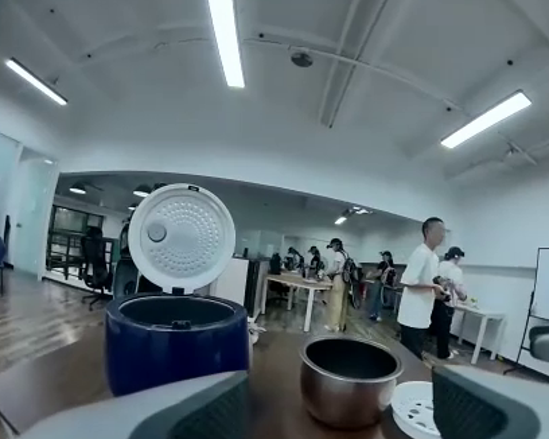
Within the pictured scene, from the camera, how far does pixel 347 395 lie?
0.241 m

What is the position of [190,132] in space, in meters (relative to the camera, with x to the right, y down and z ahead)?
(-1.417, -1.440, 3.483)

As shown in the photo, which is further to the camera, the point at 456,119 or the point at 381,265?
the point at 381,265

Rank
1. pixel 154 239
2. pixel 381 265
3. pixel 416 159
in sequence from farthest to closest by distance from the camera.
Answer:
1. pixel 381 265
2. pixel 416 159
3. pixel 154 239

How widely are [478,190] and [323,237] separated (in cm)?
367.1

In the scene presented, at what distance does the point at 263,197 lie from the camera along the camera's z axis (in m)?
5.458

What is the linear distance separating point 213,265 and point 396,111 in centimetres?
319.8

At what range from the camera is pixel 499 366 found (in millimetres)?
1075

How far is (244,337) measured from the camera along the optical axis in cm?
35.6

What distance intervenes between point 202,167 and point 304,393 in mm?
3466

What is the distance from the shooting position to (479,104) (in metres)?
1.529

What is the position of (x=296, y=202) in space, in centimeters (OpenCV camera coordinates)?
(55.8, -44.2, 537.5)

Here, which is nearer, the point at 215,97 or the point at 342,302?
the point at 342,302

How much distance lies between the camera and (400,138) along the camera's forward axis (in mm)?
3004

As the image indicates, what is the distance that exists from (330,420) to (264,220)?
16.758 feet

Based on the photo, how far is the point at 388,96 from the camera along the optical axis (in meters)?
2.362

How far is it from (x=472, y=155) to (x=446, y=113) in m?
1.034

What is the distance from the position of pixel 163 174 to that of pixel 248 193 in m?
2.312

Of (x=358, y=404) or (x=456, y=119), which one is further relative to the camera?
(x=456, y=119)

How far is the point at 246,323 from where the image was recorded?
0.383 m

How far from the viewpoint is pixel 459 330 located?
2.125m

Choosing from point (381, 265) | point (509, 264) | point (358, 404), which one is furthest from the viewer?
point (381, 265)

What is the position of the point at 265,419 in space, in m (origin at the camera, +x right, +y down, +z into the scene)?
(-0.050, 0.389, 0.298)
